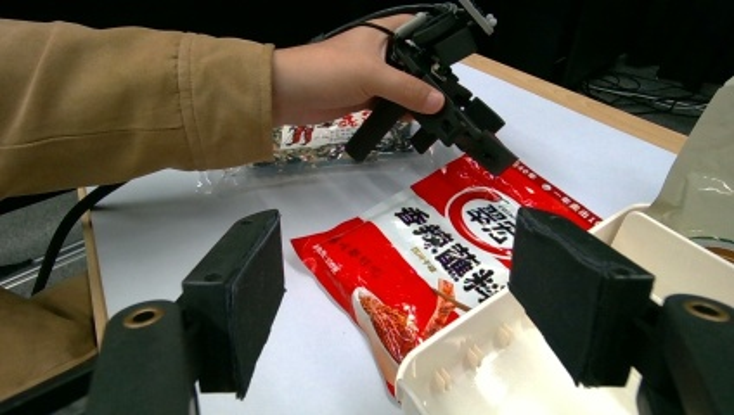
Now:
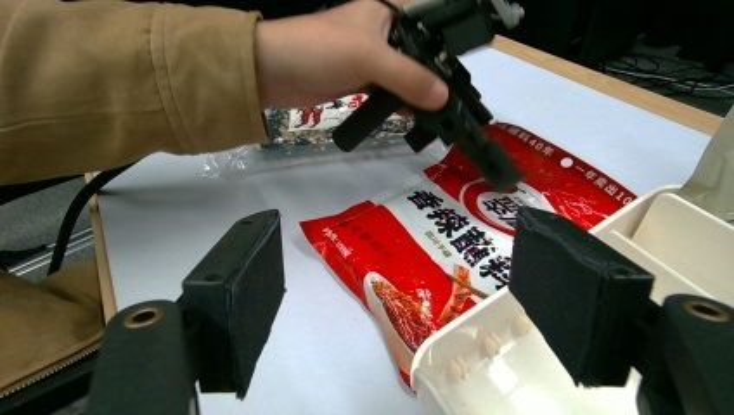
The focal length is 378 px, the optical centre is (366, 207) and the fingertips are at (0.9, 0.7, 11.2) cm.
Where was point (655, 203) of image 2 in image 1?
[625, 221]
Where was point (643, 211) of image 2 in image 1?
[615, 229]
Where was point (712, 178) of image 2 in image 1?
[676, 198]
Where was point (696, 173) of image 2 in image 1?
[663, 193]
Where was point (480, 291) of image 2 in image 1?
[464, 304]
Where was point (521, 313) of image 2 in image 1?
[503, 324]
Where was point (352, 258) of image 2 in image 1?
[341, 274]
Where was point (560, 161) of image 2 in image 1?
[541, 185]
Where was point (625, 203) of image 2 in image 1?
[597, 224]
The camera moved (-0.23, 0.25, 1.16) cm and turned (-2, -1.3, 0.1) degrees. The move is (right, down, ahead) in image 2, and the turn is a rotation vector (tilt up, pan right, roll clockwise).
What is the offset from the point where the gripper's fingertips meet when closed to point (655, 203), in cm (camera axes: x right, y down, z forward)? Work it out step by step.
In image 1: (625, 221)
Lens distortion: small
With the camera's turn undone = (625, 221) rotated by (2, 1.3, -0.1) degrees = (638, 207)
Disparity in x = 638 - 655 = -17 px
Pixels from centre = 638 - 366 = 272 px
Depth = (focal length * move right - pixels from centre * move ahead) / disparity = (378 * (-0.23) - 272 * 1.16) / (-17) = (-86.94 - 315.52) / (-17) = -402.46 / (-17) = 23.7 cm
Right of the camera ≈ 18.3 cm
Down from the camera ≈ -0.3 cm
Offset = (right, down, depth) - fingertips = (18.3, -0.3, 23.7) - (0.9, 0.7, 11.2) = (17.4, -1.0, 12.5) cm
Between the fingers? no
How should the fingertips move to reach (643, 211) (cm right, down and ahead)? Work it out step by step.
In image 1: (615, 229)
Lens distortion: small
With the camera's turn undone = (615, 229) rotated by (2, 1.3, -0.1) degrees = (627, 216)
Disparity in x = 627 - 643 = -16 px
Pixels from centre = 627 - 366 = 261 px
Depth = (focal length * move right - pixels from centre * move ahead) / disparity = (378 * (-0.23) - 261 * 1.16) / (-16) = (-86.94 - 302.76) / (-16) = -389.7 / (-16) = 24.4 cm
Right of the camera ≈ 18.1 cm
Down from the camera ≈ 0.3 cm
Offset = (right, down, depth) - fingertips = (18.1, 0.3, 24.4) - (0.9, 0.7, 11.2) = (17.2, -0.4, 13.2) cm
Between the fingers? no
